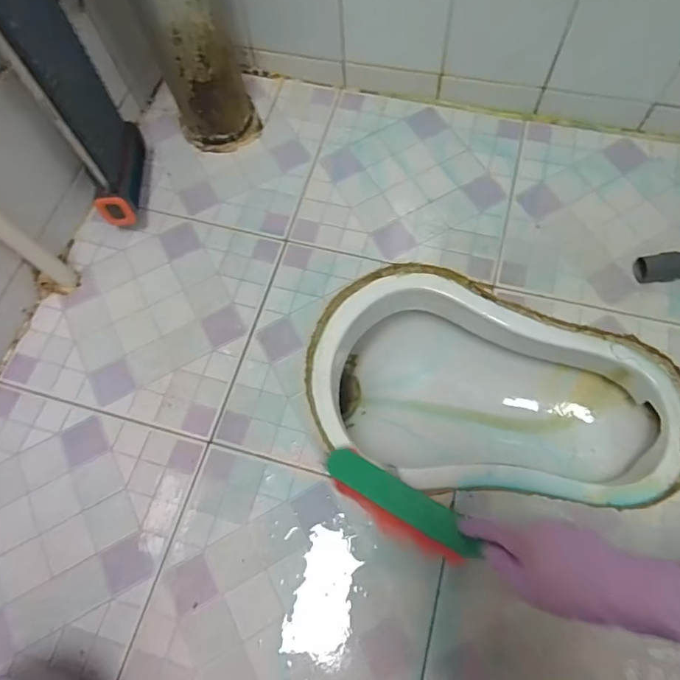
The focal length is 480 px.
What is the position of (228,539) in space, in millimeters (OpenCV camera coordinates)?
(-126, 224, 540)

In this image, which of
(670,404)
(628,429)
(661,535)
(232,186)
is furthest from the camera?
(232,186)

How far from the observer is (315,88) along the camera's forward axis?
0.783m

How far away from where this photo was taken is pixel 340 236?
0.682 meters

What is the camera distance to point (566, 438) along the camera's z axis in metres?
0.683

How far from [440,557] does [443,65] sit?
26.32 inches

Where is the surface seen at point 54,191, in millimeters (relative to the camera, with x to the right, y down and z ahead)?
(-377, -195, 637)

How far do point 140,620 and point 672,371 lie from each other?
67.9 centimetres

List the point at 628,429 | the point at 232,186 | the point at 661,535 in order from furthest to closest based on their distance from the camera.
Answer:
the point at 232,186 > the point at 628,429 > the point at 661,535

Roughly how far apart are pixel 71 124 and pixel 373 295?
0.411 meters

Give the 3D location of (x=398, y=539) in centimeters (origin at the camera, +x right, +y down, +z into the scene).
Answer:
(6.4, 22.0, 52.8)

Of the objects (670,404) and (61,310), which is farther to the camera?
(61,310)

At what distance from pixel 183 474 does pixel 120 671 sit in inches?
7.96

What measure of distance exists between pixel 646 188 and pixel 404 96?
1.251 ft

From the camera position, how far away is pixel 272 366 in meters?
0.618

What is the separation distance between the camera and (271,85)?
31.25 inches

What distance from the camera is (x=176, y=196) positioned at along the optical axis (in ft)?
2.350

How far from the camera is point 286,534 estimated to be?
0.543 m

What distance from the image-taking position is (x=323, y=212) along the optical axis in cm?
69.7

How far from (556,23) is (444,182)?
0.763 feet

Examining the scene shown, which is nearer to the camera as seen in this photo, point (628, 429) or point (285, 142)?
point (628, 429)

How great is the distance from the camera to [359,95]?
772mm

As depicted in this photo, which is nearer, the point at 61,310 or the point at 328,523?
the point at 328,523
